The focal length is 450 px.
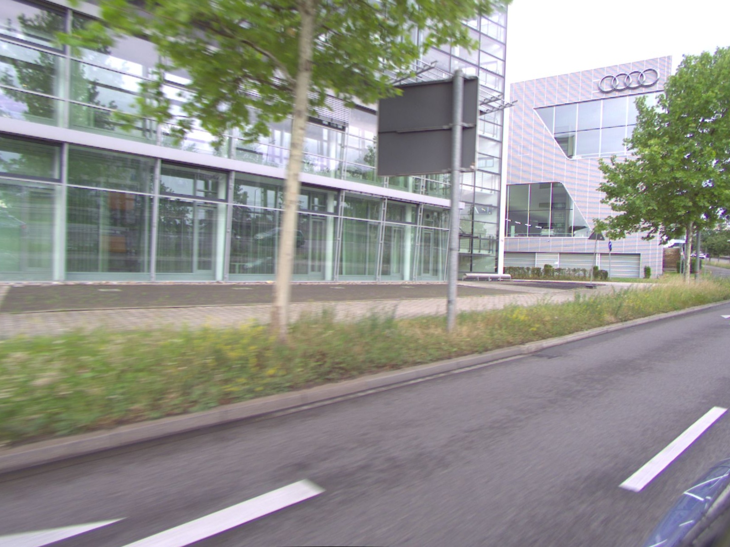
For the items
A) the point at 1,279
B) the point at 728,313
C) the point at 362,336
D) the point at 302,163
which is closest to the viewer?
the point at 302,163

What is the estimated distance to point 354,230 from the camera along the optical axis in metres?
21.9

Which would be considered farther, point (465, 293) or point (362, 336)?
point (465, 293)

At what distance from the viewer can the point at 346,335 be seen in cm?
670

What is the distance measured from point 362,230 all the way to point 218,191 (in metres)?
7.99

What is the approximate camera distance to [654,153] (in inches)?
812

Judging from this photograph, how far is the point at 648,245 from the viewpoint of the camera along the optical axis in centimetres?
5195

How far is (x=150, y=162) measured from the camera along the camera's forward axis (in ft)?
49.2

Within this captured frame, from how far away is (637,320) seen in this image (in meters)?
12.9

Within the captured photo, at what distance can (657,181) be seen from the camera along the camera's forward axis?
77.3 ft

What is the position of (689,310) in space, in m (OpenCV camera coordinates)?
(11.13, 1.22, 16.44)

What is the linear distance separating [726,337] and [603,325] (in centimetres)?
236

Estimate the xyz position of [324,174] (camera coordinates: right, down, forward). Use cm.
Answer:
(-177, -409, 1936)

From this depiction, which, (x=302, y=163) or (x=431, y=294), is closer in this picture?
(x=302, y=163)

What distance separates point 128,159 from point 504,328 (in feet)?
41.8

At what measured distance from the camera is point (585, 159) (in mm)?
54764

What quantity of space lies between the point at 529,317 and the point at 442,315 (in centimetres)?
222

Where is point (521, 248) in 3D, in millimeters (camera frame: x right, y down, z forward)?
(19524, -3053, 58168)

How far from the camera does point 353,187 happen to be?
1971cm

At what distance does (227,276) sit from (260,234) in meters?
21.0

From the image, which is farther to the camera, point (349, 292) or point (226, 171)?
point (226, 171)

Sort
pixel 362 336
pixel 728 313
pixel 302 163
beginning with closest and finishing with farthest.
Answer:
pixel 302 163 → pixel 362 336 → pixel 728 313

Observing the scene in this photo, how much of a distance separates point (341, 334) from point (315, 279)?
508 inches
